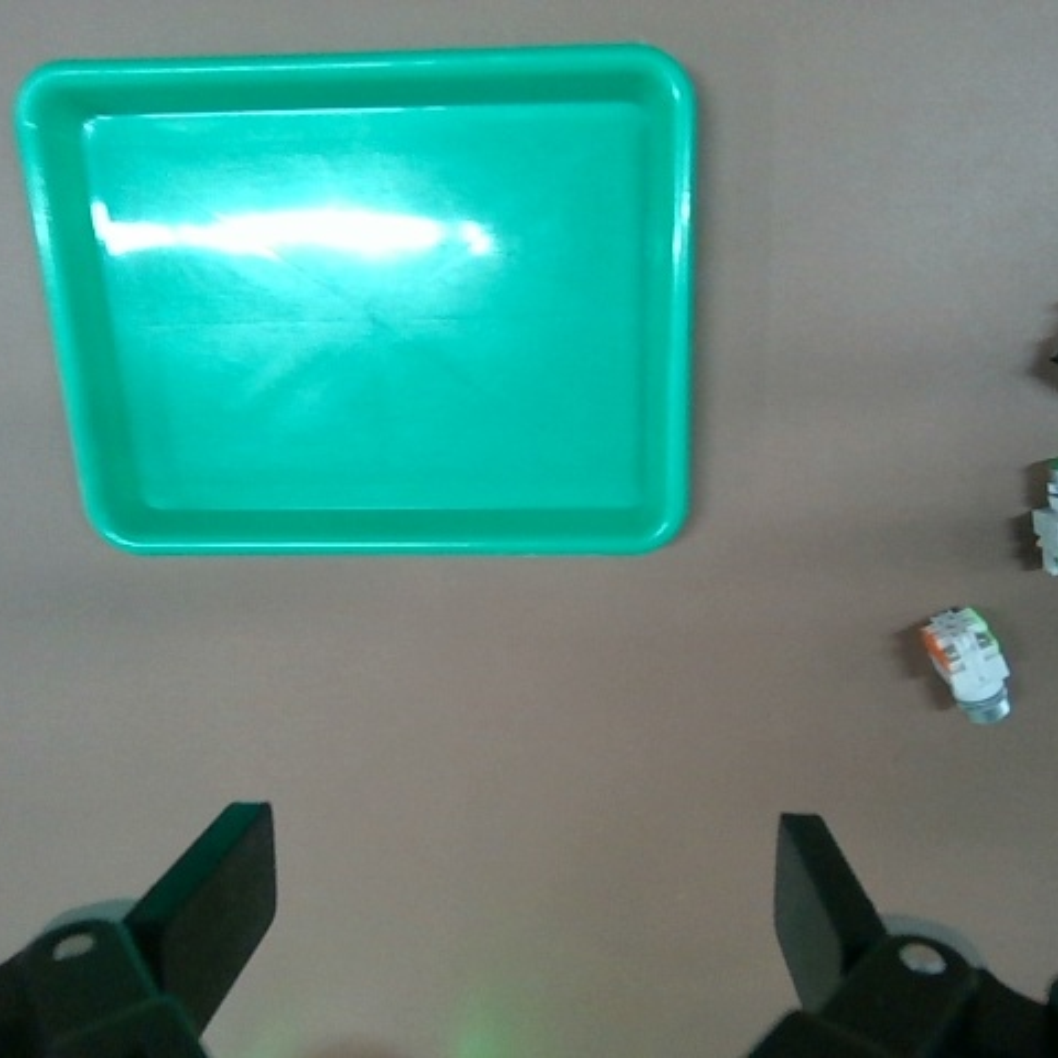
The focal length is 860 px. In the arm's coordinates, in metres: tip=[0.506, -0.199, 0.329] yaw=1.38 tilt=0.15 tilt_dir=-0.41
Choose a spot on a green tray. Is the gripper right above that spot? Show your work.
Green tray: pixel (369, 296)
Going straight down, the gripper lands at: (581, 510)
Gap right in the image ≈ -0.113 m
Gap up in the image ≈ 0.121 m
Image right, in the arm's axes = (cos(yaw), sin(yaw)) = (cos(1.38), sin(1.38)) = (0.190, 0.982)
Image up, in the arm's axes = (-sin(yaw), cos(yaw)) = (-0.982, 0.190)
Move = gap right * image right + gap up * image up = -0.113 * (0.190, 0.982) + 0.121 * (-0.982, 0.190) = (-0.140, -0.088) m
Target = tip + move = (0.506, -0.199) + (-0.140, -0.088) = (0.366, -0.287) m
Distance to move = sqrt((-0.140)^2 + (-0.088)^2) = 0.165 m
Lined up (within 0.02 m)? 0.165 >= 0.02, so no
